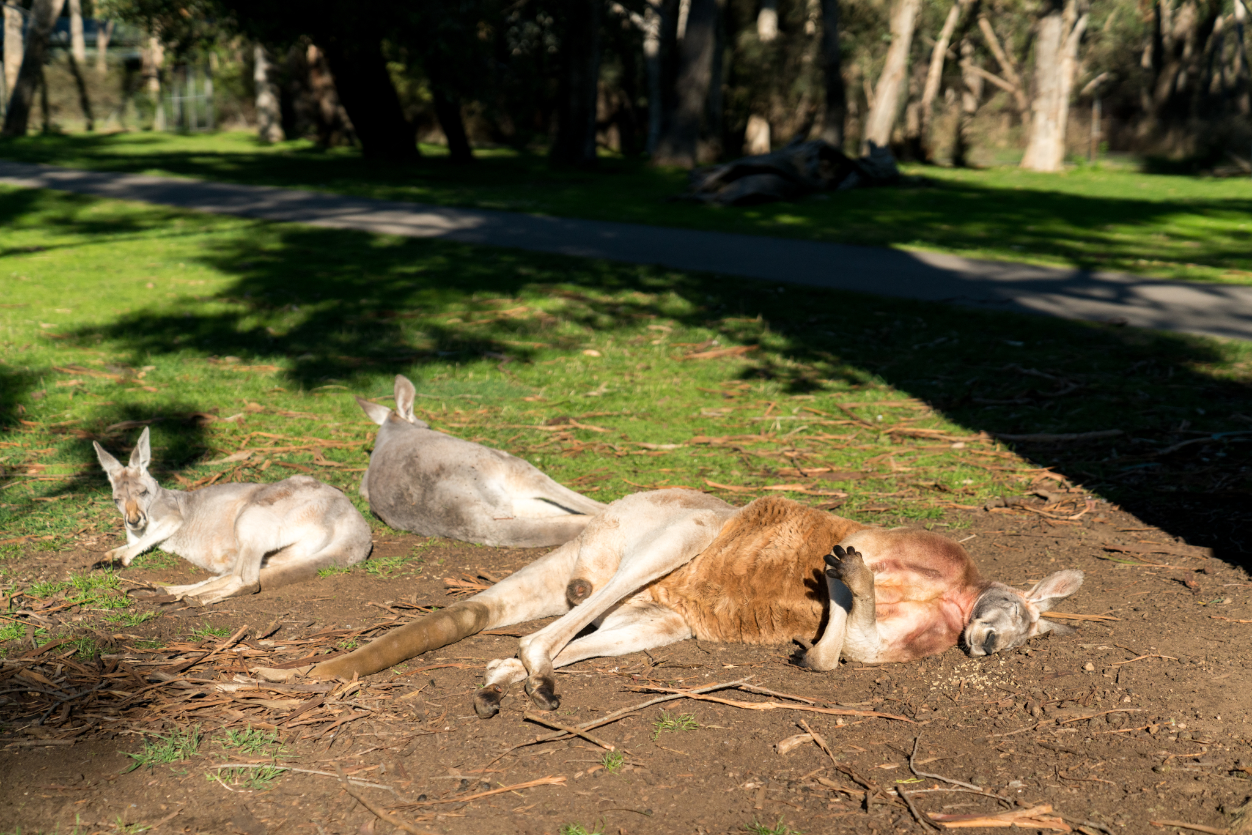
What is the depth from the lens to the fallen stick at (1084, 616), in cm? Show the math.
Opposite edges: (1041, 613), (1119, 619)
True size across the view ≈ 29.8 cm
Size in pixels = sqrt((1119 - 1041)^2 + (619 - 613)^2) = 78 px
Focal length ≈ 1000 px
Depth = focal length * true size / size in pixels = 1000 * 29.8 / 78 = 382.1 cm
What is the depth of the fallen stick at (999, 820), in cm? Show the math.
Opposite edges: (927, 813), (1062, 818)
True size across the view ≈ 36.1 cm
Size in pixels = sqrt((1062 - 927)^2 + (818 - 813)^2) = 135 px
Depth = focal length * true size / size in pixels = 1000 * 36.1 / 135 = 267.4 cm
